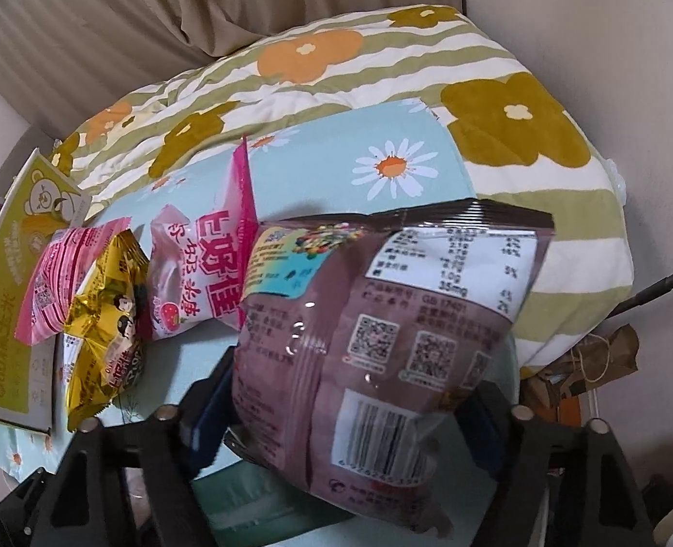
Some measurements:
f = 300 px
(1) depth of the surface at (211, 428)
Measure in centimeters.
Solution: 7.4
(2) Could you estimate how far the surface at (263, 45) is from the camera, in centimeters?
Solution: 65.0
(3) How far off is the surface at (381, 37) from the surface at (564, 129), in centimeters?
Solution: 49.8
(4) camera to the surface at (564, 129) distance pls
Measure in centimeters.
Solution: 32.1
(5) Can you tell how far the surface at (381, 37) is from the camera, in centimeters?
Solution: 55.9
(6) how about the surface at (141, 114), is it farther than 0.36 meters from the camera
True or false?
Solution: True
